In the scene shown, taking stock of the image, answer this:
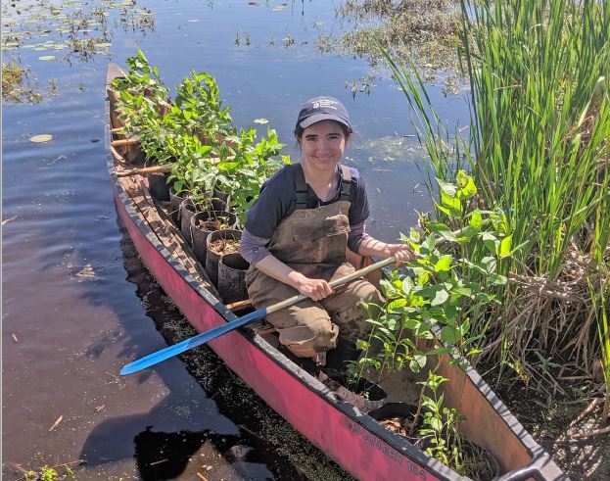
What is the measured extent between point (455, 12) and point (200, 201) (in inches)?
361

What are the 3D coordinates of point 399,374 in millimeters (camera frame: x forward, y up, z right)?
(3547, -794, 562)

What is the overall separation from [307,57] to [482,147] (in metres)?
7.95

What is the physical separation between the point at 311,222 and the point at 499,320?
1.39 meters

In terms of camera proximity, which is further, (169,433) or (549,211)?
(169,433)

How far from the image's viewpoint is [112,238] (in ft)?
19.9

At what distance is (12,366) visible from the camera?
4453mm

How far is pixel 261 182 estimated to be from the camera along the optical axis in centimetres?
430

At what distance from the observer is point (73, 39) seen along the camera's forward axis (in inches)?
459

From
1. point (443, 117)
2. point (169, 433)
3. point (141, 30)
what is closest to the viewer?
point (169, 433)

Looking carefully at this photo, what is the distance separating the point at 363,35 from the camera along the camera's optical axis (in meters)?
11.8

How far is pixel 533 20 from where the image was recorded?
11.6 ft

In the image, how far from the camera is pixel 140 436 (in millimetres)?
3838

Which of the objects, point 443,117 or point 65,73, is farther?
point 65,73

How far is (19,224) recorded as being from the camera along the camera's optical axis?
6227 millimetres

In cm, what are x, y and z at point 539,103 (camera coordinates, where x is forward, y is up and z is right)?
(321, 73, 126)

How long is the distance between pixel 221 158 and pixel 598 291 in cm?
293

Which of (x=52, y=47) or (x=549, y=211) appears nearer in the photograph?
(x=549, y=211)

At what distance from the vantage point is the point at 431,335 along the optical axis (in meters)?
3.00

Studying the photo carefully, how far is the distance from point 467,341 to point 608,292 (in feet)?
4.20

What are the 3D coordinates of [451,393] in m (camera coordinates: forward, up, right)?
(3.19, -0.81, 0.78)

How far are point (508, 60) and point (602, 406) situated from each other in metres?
2.13

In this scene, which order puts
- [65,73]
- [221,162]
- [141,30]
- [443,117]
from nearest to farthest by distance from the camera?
[221,162], [443,117], [65,73], [141,30]
